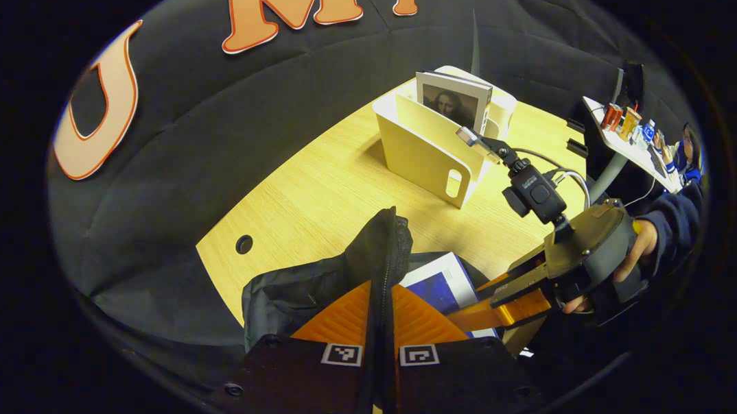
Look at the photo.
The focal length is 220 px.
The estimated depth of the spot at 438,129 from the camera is 423 millimeters.
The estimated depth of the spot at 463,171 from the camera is 348 millimeters.
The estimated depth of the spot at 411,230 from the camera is 442 millimeters.
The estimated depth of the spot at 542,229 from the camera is 382 millimeters.
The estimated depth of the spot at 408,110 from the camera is 436 millimeters.
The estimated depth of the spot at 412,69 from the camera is 655 millimeters.
